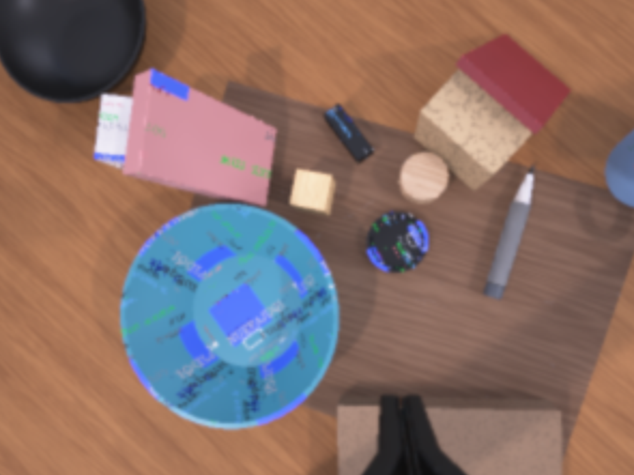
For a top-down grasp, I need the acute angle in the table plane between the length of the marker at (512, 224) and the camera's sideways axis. roughly 73°
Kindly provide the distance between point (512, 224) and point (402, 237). roughly 9.3 cm
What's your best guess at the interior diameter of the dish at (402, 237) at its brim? roughly 4.8 cm
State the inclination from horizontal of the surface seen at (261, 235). roughly 53°
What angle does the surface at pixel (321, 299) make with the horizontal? roughly 53°
